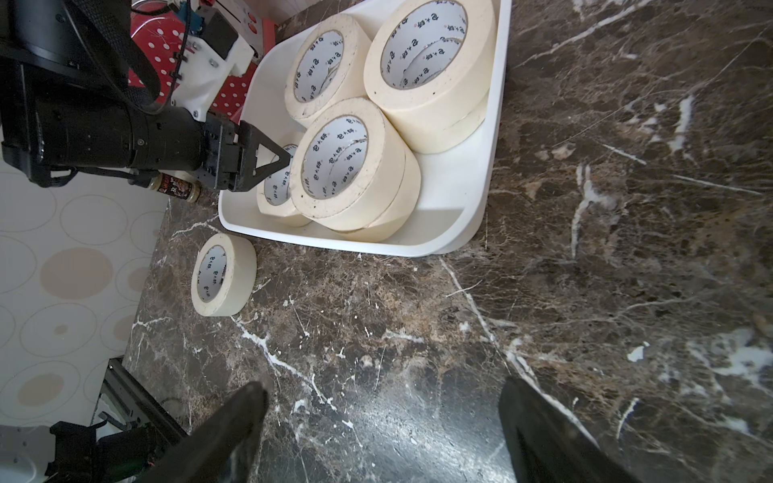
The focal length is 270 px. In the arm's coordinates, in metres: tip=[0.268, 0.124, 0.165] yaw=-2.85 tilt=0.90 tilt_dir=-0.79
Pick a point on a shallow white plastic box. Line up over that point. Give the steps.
Shallow white plastic box: at (436, 215)
Going straight down, the gripper lands at: (483, 357)
Offset right in the picture ≈ -0.032 m
Offset up in the picture ≈ 0.122 m
Picture right, in the arm's axes = (cos(yaw), sin(yaw)) = (cos(-2.85), sin(-2.85)) = (-0.958, -0.287)
Picture up, in the arm's axes = (-sin(yaw), cos(yaw)) = (0.287, -0.958)
Move = offset right × picture right + offset up × picture up = -0.032 × (-0.958, -0.287) + 0.122 × (0.287, -0.958) = (0.066, -0.108) m
Target = tip + move = (0.268, 0.124) + (0.066, -0.108) = (0.334, 0.016) m
Distance to move = √(0.066² + (-0.108)²) = 0.127 m
Lined up to begin with (within 0.02 m)? 0.127 ≥ 0.02, so no
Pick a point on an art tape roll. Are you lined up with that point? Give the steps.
Art tape roll: at (210, 280)
Going straight down, the gripper lands at: (483, 357)
Offset right in the picture ≈ -0.416 m
Offset up in the picture ≈ 0.088 m
Picture right, in the arm's axes = (cos(yaw), sin(yaw)) = (cos(-2.85), sin(-2.85)) = (-0.958, -0.287)
Picture up, in the arm's axes = (-sin(yaw), cos(yaw)) = (0.287, -0.958)
Move = offset right × picture right + offset up × picture up = -0.416 × (-0.958, -0.287) + 0.088 × (0.287, -0.958) = (0.424, 0.035) m
Target = tip + move = (0.268, 0.124) + (0.424, 0.035) = (0.692, 0.159) m
Distance to move = √(0.424² + 0.035²) = 0.425 m
Lined up (within 0.02 m)? 0.425 ≥ 0.02, so no
